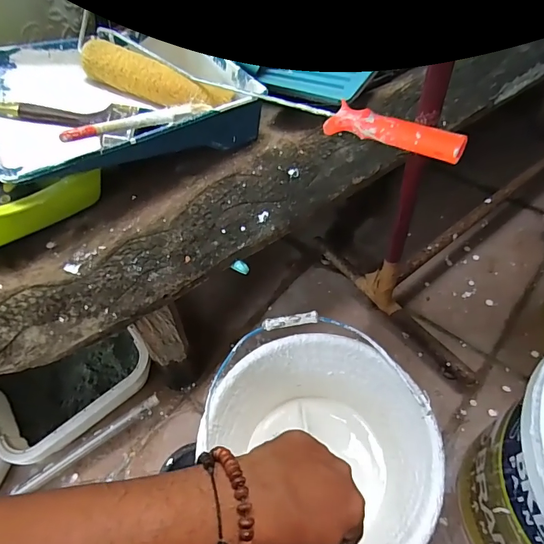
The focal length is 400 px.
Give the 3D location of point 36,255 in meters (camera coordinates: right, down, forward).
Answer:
(-0.308, -0.022, 0.526)

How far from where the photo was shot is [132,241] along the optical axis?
542mm

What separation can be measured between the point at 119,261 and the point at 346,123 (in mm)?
338

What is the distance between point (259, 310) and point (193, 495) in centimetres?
59.9

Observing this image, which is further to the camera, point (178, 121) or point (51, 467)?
point (51, 467)

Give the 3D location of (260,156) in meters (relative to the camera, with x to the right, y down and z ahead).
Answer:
(-0.018, -0.173, 0.603)

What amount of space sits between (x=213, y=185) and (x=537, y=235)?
715 millimetres

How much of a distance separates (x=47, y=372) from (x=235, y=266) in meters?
0.469

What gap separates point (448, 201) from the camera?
0.945 m

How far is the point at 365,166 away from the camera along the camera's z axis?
62.1 cm

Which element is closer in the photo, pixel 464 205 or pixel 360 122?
pixel 360 122

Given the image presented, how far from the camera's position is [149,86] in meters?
0.603

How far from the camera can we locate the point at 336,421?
0.647 meters

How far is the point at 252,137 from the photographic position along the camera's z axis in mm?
616

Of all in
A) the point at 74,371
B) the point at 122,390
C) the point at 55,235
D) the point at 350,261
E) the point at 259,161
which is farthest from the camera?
the point at 350,261

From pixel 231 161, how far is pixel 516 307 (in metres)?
0.612

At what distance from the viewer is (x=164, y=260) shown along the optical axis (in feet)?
1.804

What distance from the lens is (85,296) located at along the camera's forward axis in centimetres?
51.6

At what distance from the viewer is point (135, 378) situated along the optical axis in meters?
0.699

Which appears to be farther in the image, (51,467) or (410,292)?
(410,292)

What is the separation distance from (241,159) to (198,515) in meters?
0.483

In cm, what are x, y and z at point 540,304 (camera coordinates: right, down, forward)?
(51.7, 6.3, 77.4)

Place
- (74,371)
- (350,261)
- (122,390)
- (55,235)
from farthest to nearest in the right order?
(350,261) → (74,371) → (122,390) → (55,235)
